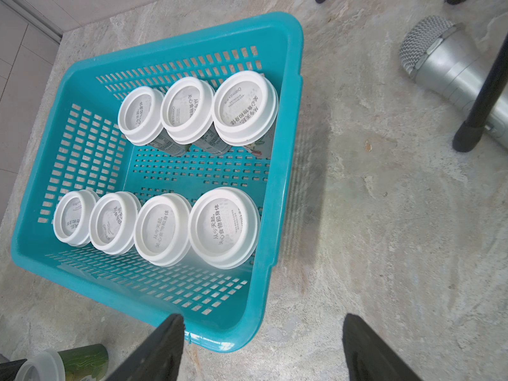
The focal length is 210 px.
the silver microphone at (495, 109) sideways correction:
Right: 19.4 centimeters.
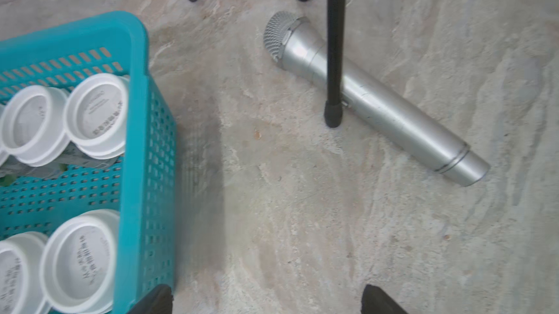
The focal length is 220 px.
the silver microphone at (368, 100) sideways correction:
Right: 9.2 centimeters.
